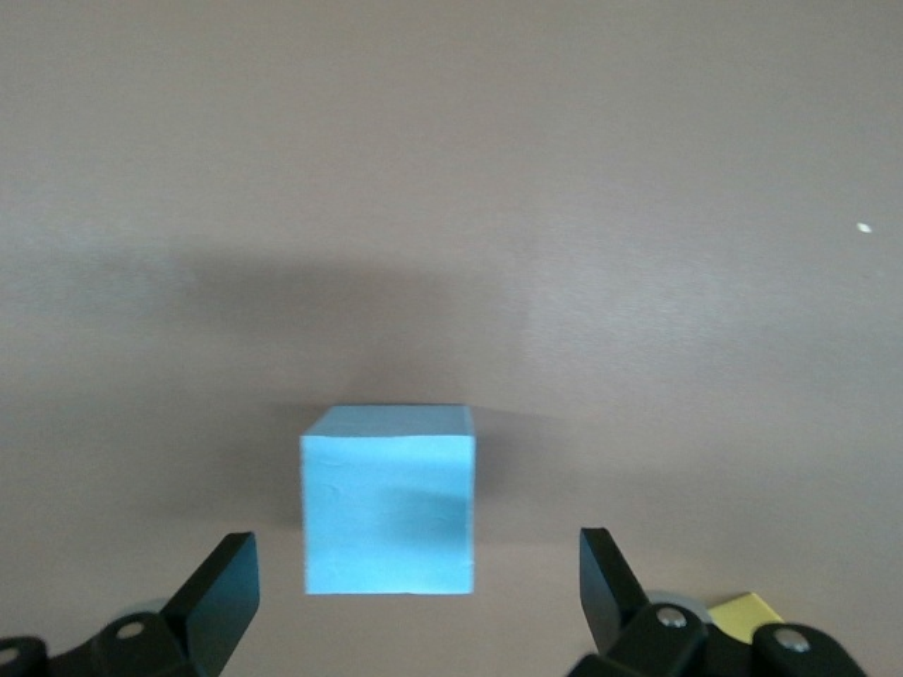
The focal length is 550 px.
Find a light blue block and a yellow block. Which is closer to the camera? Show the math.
Light blue block: pixel (387, 468), depth ≈ 19.7 cm
Yellow block: pixel (738, 617), depth ≈ 25.1 cm
Depths: 19.7 < 25.1
Closer to the camera: light blue block
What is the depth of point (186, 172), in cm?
24.2
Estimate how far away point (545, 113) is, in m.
0.242
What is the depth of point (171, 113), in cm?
24.0
